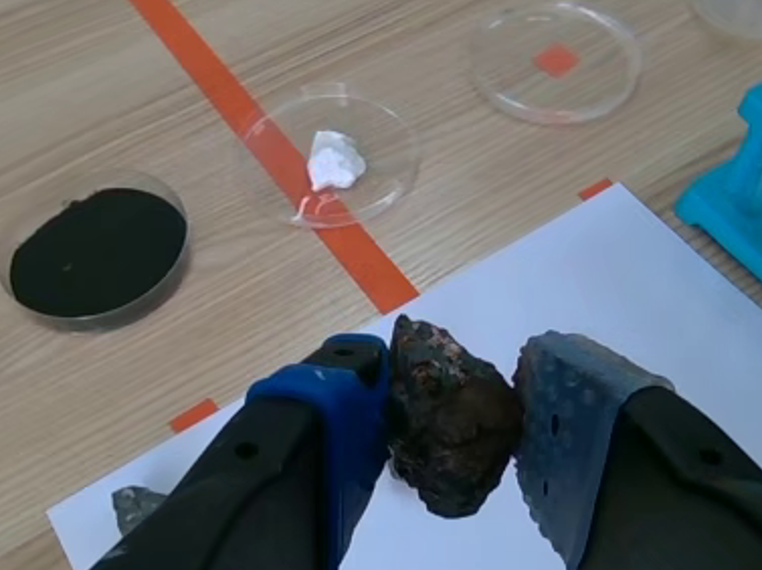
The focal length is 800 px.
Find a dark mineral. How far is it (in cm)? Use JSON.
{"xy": [453, 409], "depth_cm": 12.9}
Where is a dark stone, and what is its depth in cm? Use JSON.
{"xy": [126, 508], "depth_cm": 28.3}
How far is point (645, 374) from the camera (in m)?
0.116
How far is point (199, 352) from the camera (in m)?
0.340
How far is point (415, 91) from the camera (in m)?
0.419
